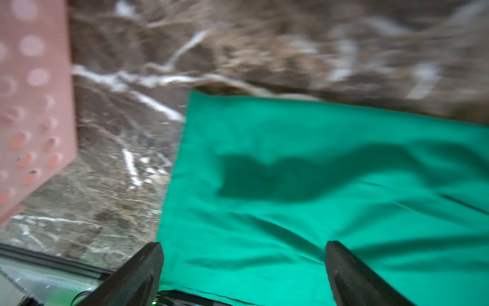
Compared with the fingertips, the pink perforated plastic basket seen at column 39, row 53 sits off to the side by 10.1 centimetres left.
The sideways and vertical offset from the gripper's axis to the cloth seen at column 377, row 193 is 10.4 centimetres right and 0.2 centimetres up.
In the eye-in-hand camera, the up/down gap between the gripper's aim and the pink perforated plastic basket seen at column 39, row 53 is 9.1 centimetres up.
In the gripper's forward direction, the gap from the tips to the pink perforated plastic basket seen at column 39, row 53 measures 3.5 centimetres.
